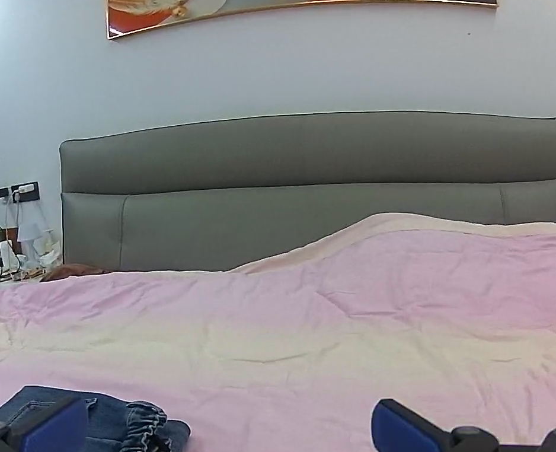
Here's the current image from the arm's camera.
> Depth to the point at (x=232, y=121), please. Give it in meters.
I'd estimate 1.499 m.
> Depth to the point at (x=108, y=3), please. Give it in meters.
I'd estimate 1.567 m.
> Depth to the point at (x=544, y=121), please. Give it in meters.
I'd estimate 1.301 m.
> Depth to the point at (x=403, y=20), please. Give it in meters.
I'd estimate 1.421 m.
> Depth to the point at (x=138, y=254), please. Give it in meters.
I'd estimate 1.467 m.
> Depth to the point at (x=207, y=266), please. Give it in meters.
I'd estimate 1.399 m.
